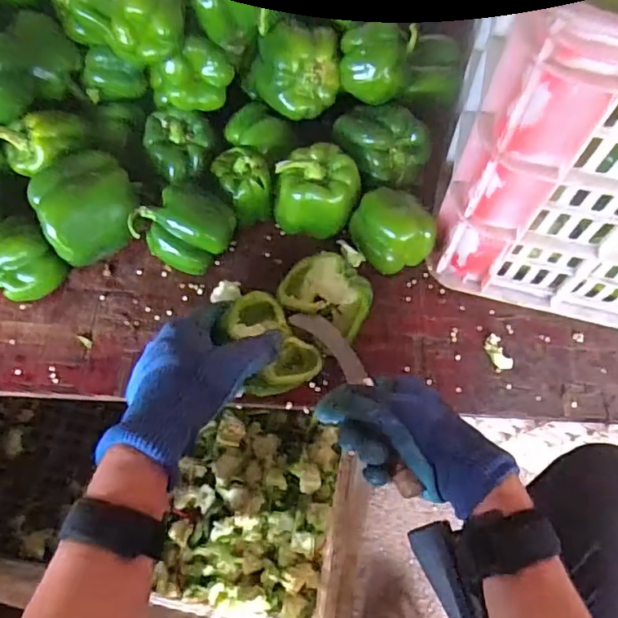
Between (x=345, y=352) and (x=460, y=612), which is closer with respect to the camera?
(x=460, y=612)

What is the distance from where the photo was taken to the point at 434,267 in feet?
1.731

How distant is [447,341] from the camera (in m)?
0.512

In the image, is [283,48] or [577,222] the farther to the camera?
[283,48]

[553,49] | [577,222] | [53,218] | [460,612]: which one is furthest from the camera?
[53,218]

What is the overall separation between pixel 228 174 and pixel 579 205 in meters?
0.296

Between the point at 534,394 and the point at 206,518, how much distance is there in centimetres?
44.4

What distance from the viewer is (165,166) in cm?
52.0

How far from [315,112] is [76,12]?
0.231 m

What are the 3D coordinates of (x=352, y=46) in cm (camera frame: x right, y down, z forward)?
(4.0, -24.0, 50.3)

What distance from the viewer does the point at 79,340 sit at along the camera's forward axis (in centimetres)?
50.6

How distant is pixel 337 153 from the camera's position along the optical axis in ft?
1.676

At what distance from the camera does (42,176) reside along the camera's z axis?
1.604 feet

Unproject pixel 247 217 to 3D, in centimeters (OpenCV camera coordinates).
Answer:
(-5.9, -8.8, 52.8)

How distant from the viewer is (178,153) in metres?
0.525

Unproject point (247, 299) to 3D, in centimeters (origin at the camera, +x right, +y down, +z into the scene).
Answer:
(-5.4, -0.8, 48.5)

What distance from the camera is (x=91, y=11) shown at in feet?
1.633

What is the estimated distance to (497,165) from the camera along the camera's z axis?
1.285 ft

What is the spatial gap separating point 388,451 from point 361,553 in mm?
414

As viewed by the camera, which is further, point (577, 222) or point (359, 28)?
point (359, 28)

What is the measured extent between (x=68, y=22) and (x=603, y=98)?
45.5 cm

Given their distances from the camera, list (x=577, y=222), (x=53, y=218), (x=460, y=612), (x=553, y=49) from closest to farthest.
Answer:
(x=553, y=49) → (x=460, y=612) → (x=577, y=222) → (x=53, y=218)

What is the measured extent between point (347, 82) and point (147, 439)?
37.1cm
